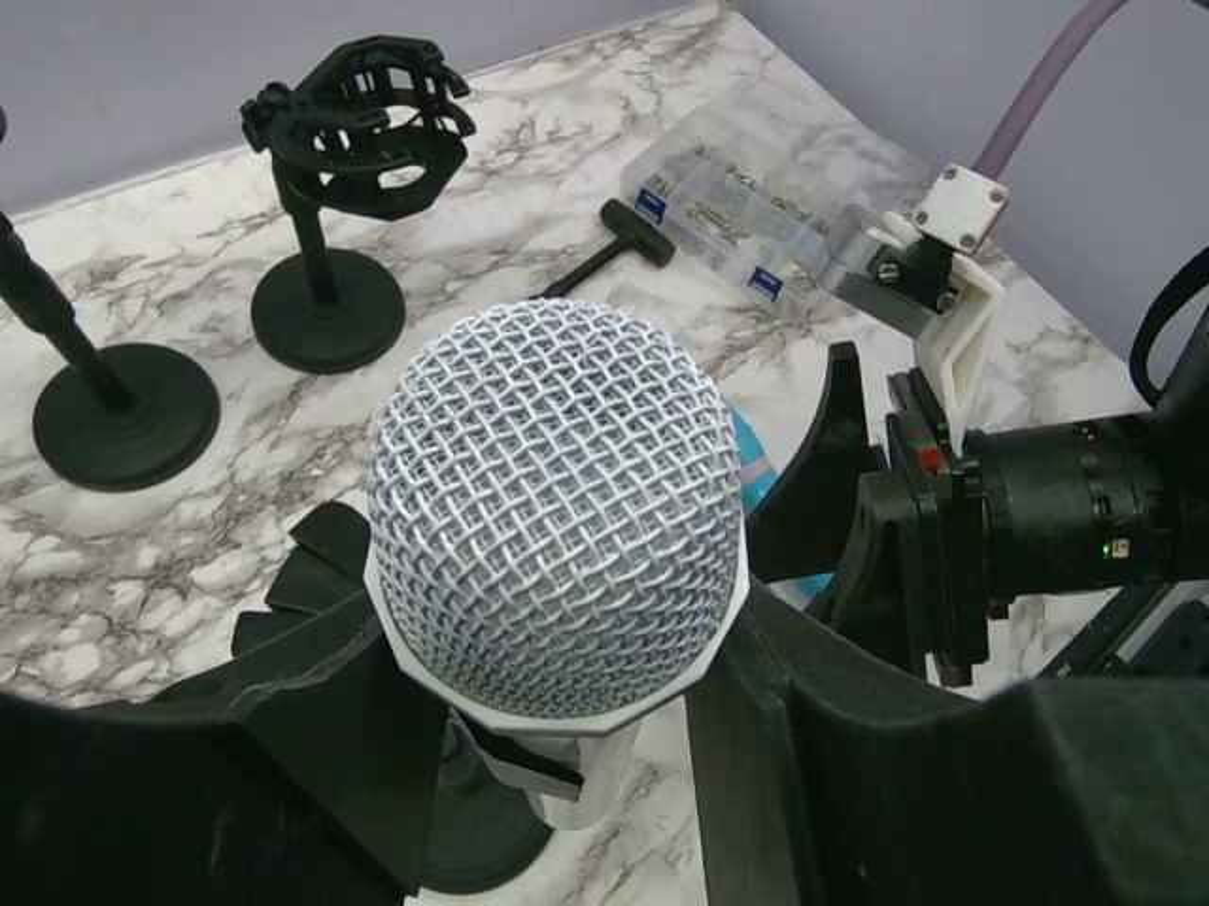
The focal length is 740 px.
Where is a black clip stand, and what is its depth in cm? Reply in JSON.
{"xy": [329, 312], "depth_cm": 54.1}
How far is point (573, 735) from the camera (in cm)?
9.4
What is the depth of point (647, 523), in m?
0.083
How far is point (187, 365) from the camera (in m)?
0.508
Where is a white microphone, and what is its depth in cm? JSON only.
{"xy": [556, 570], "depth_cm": 8.0}
